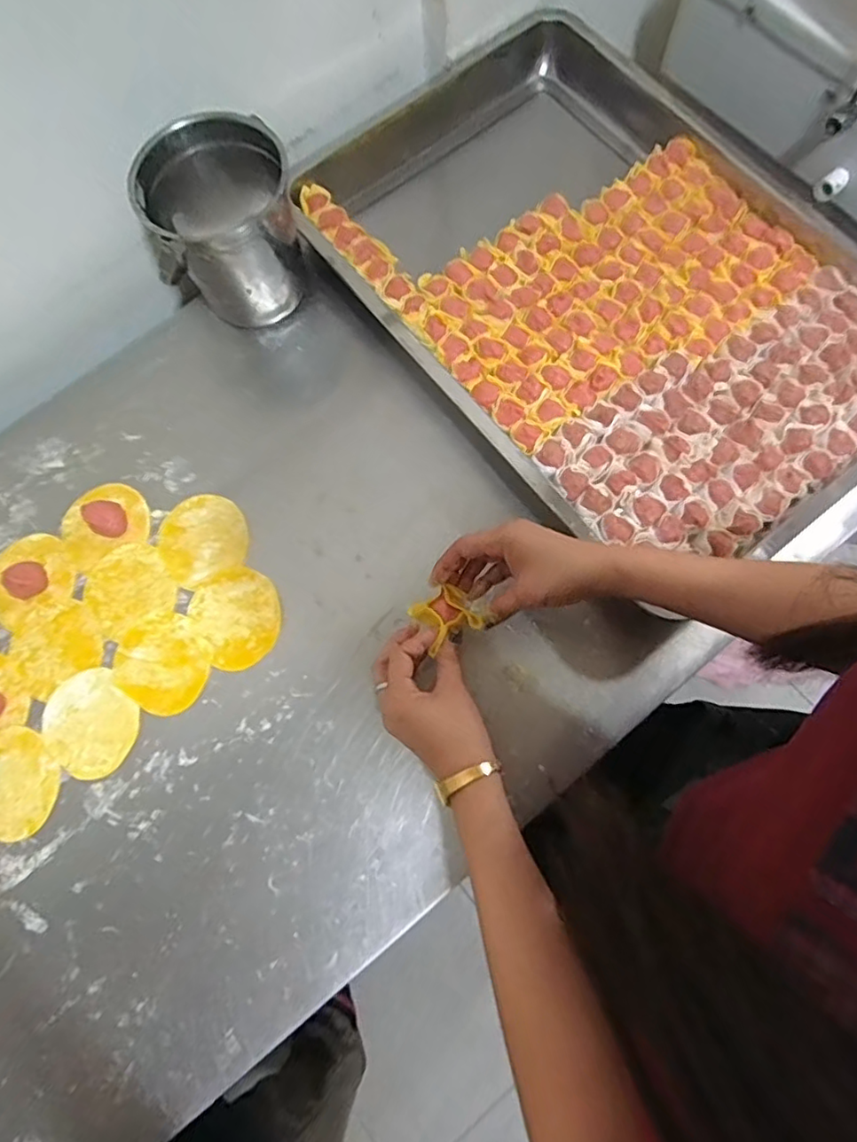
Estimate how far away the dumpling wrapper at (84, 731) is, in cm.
52.2
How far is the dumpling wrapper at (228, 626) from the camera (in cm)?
54.4
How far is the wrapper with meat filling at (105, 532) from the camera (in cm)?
56.5
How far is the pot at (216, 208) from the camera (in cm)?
57.9
